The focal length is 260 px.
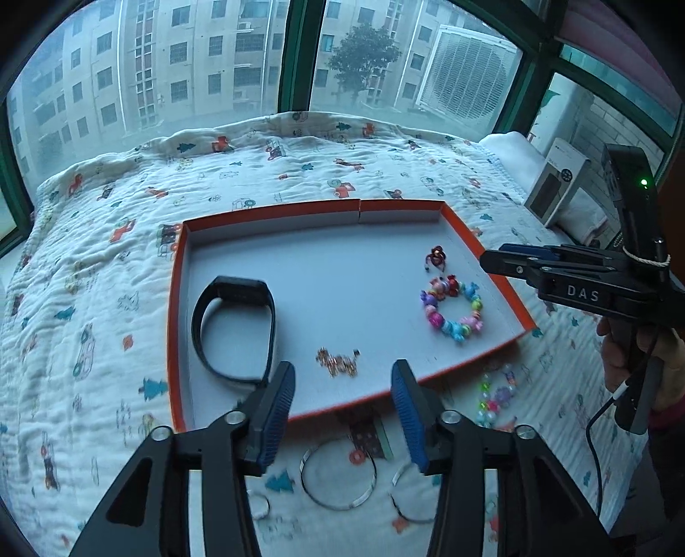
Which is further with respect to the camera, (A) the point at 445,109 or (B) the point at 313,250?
(A) the point at 445,109

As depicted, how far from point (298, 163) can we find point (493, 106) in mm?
621

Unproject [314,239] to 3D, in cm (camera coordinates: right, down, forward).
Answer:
(-2.9, -5.9, 25.8)

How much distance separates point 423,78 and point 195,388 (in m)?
0.653

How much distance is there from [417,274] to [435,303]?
0.131 ft

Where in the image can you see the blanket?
[107,343]

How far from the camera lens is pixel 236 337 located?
18.5 centimetres

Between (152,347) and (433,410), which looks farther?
(152,347)

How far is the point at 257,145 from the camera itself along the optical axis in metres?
0.353

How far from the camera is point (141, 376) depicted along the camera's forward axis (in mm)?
150

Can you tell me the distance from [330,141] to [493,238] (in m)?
0.307

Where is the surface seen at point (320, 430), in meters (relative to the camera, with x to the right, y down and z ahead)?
(-0.015, 0.087, 0.157)

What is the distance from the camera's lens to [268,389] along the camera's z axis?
9.4cm

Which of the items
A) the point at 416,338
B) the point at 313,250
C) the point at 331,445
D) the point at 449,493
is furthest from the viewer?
the point at 313,250

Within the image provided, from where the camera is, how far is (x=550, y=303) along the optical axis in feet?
0.883

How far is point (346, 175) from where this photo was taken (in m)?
0.344

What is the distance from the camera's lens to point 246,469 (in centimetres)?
6.4

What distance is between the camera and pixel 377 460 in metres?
0.149
